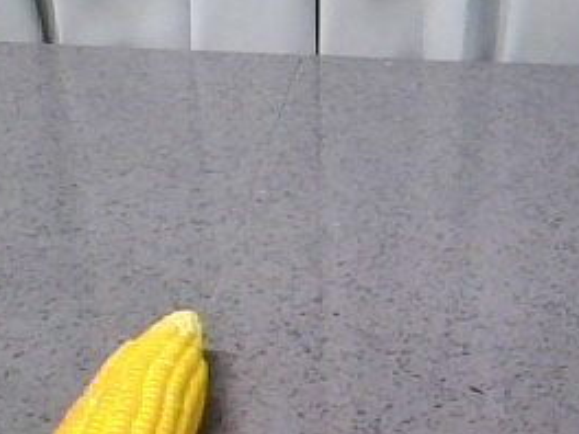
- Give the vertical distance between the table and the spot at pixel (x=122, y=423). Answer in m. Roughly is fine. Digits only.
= 0.05
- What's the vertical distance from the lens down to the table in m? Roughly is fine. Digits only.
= 0.29
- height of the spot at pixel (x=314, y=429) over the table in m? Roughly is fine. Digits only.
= 0.00
